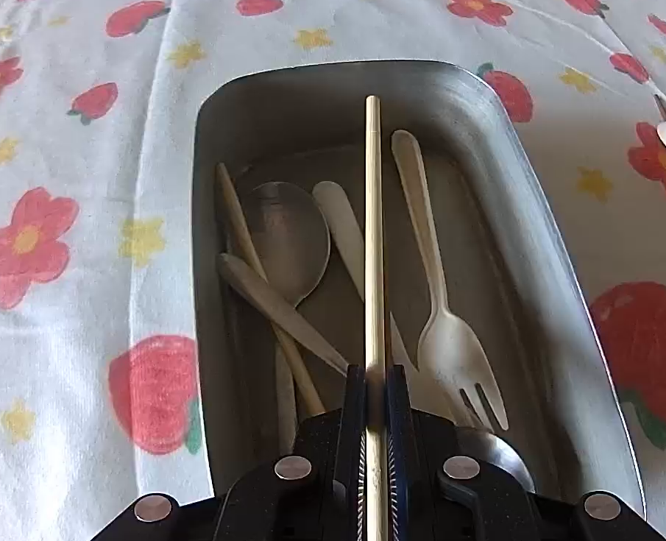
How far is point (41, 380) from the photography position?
0.558 feet

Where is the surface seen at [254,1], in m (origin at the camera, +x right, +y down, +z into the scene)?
(-0.062, -0.196, 0.287)

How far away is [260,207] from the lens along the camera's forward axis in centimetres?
18.7

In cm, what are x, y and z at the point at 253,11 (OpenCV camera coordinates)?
(-6.0, -18.3, 28.1)

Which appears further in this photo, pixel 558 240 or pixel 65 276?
pixel 65 276

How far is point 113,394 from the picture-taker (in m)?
0.169

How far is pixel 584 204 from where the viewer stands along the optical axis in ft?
0.696

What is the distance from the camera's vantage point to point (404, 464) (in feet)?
0.269

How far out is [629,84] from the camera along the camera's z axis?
262mm

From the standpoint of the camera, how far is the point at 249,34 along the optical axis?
0.881 feet

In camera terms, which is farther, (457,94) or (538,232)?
(457,94)

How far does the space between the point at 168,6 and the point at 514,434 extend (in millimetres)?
359

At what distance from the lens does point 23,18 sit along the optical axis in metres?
0.305

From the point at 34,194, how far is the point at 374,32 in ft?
0.763

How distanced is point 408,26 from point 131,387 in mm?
272

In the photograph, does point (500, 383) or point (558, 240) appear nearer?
point (558, 240)

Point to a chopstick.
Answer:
[372,237]

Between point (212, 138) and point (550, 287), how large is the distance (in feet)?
0.463
